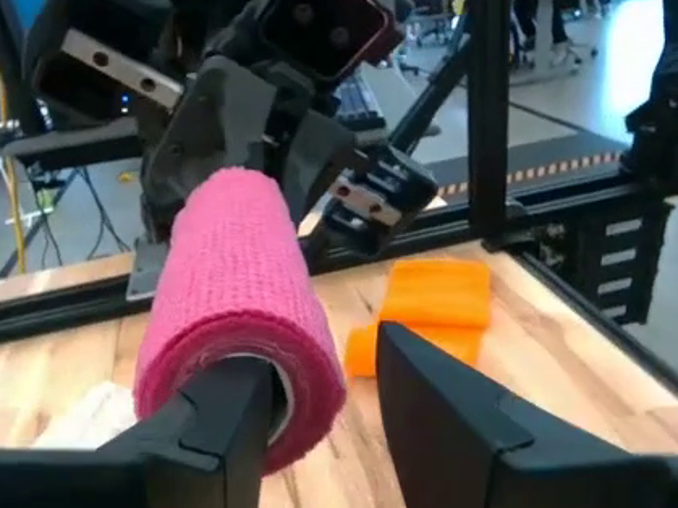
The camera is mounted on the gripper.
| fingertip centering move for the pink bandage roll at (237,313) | Left by 1.8 cm; up by 1.3 cm |
